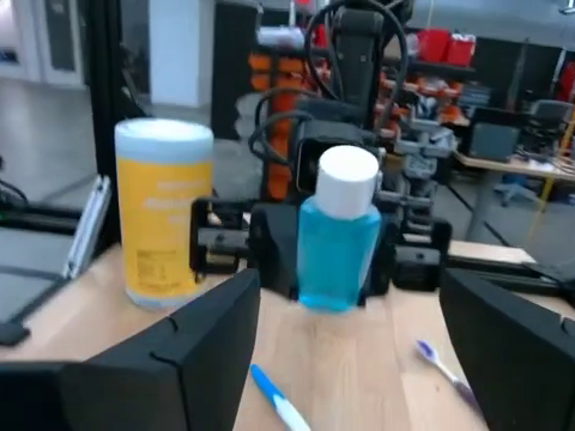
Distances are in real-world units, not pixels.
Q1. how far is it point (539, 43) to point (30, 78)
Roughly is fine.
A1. 20ft

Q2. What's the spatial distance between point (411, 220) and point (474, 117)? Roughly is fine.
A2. 7ft

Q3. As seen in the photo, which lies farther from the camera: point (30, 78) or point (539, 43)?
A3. Point (30, 78)

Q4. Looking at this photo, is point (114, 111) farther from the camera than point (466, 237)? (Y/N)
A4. N

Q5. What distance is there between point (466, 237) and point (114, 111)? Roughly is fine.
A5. 8ft

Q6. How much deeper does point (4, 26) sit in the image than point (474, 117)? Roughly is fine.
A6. 9ft

